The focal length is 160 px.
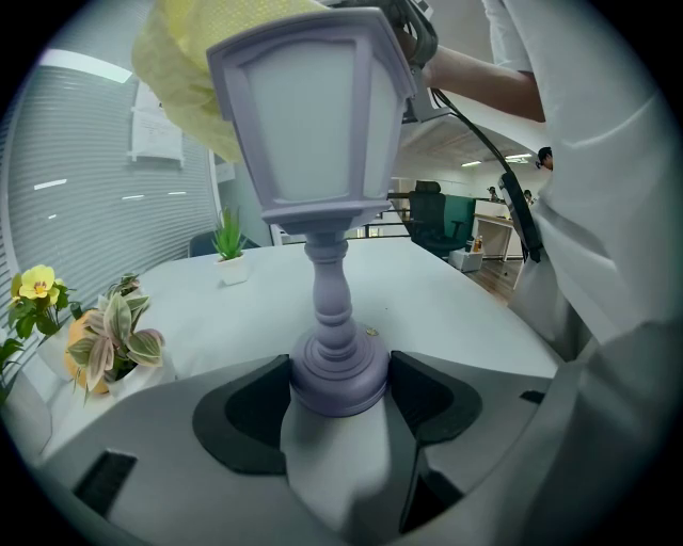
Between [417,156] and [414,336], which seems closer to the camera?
[414,336]

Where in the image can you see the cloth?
[183,76]

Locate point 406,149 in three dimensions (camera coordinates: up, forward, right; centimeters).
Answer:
(257.6, 269.6, 133.6)

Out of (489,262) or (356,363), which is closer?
(356,363)

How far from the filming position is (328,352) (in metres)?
0.087

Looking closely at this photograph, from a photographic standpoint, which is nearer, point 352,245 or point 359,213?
point 359,213

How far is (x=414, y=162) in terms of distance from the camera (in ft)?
9.052

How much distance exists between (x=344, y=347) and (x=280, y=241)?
7.281 feet

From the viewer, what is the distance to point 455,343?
124 millimetres

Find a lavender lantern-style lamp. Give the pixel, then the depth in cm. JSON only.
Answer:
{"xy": [315, 129], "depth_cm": 3.3}

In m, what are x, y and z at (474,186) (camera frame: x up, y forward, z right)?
(1.861, 2.553, 2.798)

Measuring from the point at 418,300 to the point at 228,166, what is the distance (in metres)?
2.294

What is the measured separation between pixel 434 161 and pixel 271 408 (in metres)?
4.104

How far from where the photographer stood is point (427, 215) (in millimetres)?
1734

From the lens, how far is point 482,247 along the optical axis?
196.2 centimetres

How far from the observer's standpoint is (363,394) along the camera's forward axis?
0.266ft

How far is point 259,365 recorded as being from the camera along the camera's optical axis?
0.069m

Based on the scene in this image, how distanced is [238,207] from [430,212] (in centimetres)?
231.6

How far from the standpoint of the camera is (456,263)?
6.171ft
